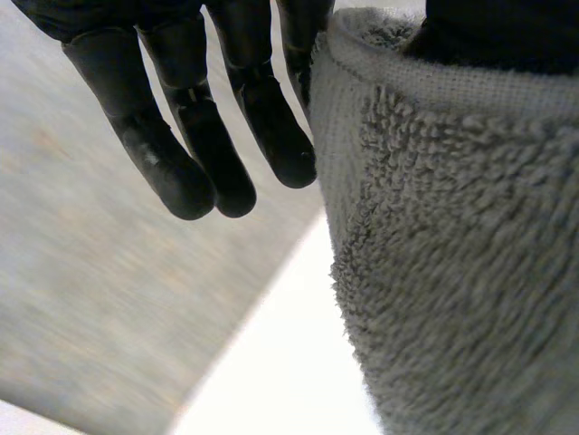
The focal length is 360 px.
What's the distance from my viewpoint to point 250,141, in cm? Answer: Estimated at 57.8 cm.
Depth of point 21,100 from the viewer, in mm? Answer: Its depth is about 463 mm.
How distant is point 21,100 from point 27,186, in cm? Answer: It's about 11.3 cm.
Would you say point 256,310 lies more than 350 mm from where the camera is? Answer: Yes.
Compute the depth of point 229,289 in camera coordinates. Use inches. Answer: That's 23.2 in.
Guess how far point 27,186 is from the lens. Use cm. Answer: 47.5 cm from the camera.
